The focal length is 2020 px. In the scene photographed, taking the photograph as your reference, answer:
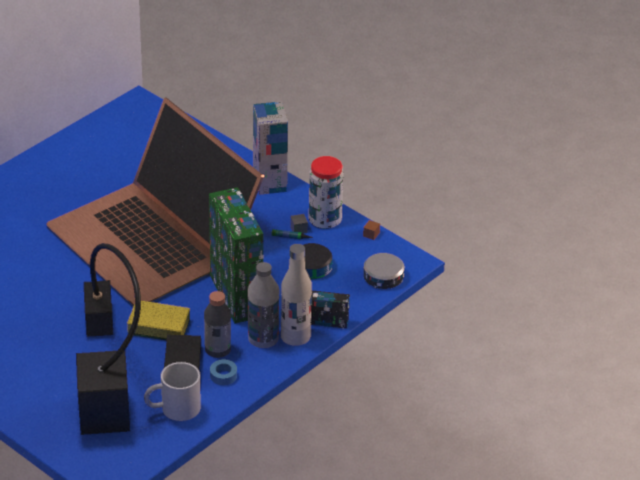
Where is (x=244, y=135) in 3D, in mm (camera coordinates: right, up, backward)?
(-226, 312, -6041)

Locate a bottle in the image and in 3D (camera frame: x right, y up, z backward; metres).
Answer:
(296,300), at (-0.047, -0.120, -4.015)

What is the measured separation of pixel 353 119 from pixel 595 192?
77.5 cm

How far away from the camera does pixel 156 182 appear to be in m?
4.42

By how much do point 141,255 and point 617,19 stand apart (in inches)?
108.63

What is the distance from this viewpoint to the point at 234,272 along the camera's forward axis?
4.05 meters

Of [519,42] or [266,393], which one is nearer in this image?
[266,393]

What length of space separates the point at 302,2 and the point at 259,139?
230.6 cm

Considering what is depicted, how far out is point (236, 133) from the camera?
6.05 meters

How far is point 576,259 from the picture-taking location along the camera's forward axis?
18.481 ft

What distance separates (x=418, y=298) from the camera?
5492 mm

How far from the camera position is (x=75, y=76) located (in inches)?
180.62

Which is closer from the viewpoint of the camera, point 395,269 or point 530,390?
point 395,269

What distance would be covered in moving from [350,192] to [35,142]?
1.46 meters

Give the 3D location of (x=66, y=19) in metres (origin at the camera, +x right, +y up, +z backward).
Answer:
(-0.561, 0.488, -4.476)

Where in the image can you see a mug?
[178,391]

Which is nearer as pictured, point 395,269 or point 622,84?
point 395,269

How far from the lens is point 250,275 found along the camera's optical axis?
4.07 m

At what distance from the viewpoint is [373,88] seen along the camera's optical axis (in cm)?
624.2
